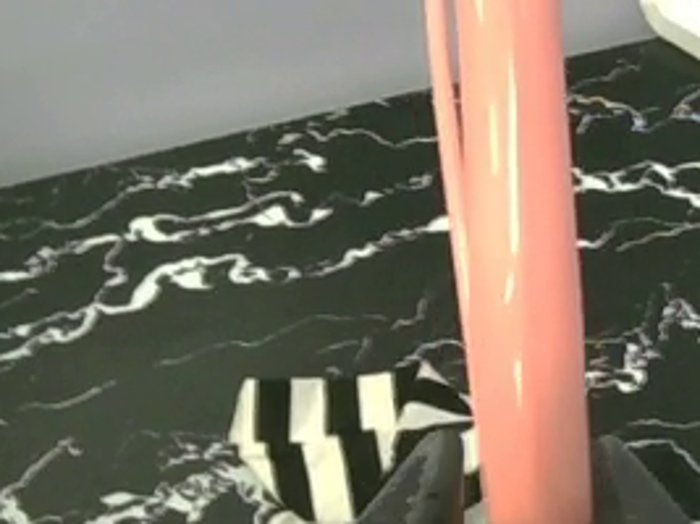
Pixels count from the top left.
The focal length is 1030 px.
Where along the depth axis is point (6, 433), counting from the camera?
Roughly 59.3 cm.
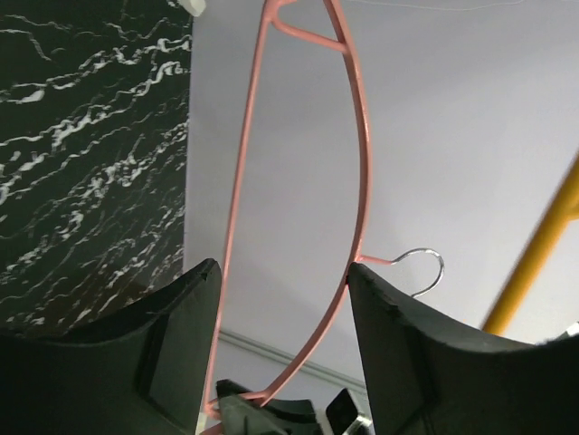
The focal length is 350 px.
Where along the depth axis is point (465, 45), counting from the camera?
Roughly 51.5 cm.
